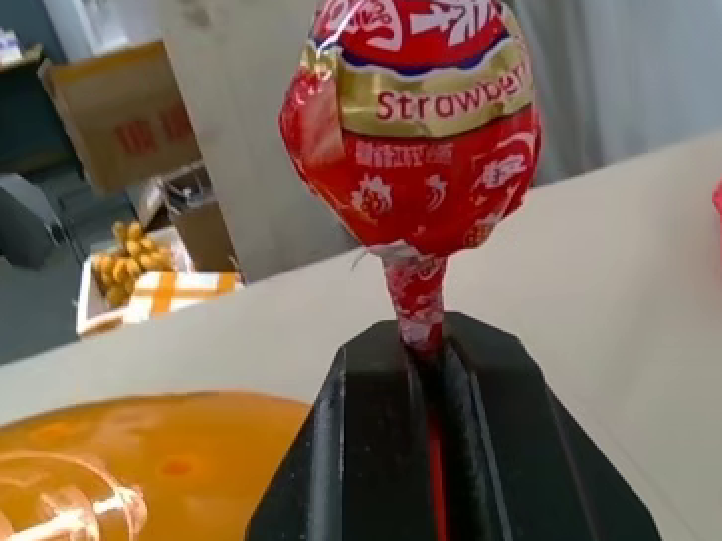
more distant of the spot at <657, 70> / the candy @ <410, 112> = spot at <657, 70>
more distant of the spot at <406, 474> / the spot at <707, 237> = spot at <707, 237>
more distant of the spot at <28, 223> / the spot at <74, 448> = spot at <28, 223>
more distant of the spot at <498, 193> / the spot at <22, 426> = spot at <22, 426>
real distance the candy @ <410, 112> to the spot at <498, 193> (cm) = 1.2
